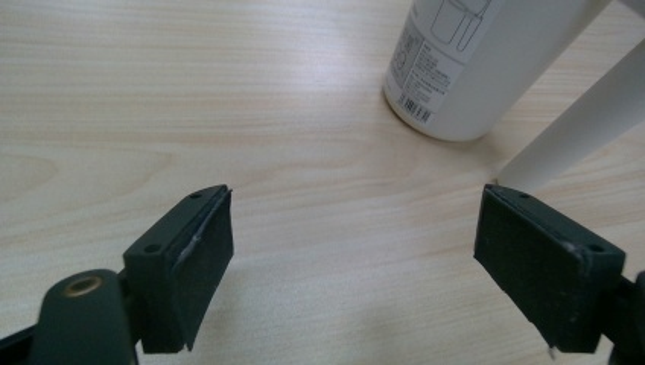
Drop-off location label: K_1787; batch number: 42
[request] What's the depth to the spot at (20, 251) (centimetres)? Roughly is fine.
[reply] 11cm.
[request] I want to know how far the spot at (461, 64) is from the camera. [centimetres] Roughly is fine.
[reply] 14cm.
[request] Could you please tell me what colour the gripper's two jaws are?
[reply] Black or very dark
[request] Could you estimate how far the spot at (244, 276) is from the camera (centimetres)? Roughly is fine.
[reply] 12cm.
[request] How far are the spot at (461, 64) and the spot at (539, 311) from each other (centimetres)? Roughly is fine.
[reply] 11cm.
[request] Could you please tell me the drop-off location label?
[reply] K_1787
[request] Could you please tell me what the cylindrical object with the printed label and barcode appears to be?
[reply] A bottle or similar container
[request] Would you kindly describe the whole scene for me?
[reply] The two dark jaws of a gripper are open above a pale surface with a wood-grain pattern. Near the top right stands a white cylindrical container with a printed label, and a plain white rod-like object slants in beside it. The area between the jaws is empty.
